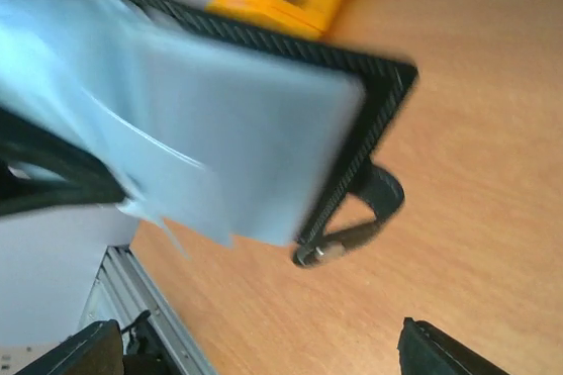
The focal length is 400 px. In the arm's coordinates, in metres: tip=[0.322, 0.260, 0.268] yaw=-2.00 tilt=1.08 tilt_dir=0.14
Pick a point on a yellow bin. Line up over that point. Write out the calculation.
Yellow bin: pixel (306, 16)
Spot straight below the gripper: (531, 354)
Error right in the image ~ -0.122 m
Error up in the image ~ 0.340 m
Image right, in the arm's axes = (cos(yaw), sin(yaw)) = (cos(-2.00), sin(-2.00)) = (-0.416, -0.909)
Image up, in the arm's axes = (-sin(yaw), cos(yaw)) = (0.909, -0.416)
Move = error right * image right + error up * image up = -0.122 * (-0.416, -0.909) + 0.340 * (0.909, -0.416) = (0.360, -0.031) m
Target = tip + move = (0.322, 0.260) + (0.360, -0.031) = (0.682, 0.229) m
Distance to move = sqrt(0.360**2 + (-0.031)**2) = 0.361 m
Lined up before moving (within 0.02 m)? 0.361 >= 0.02, so no
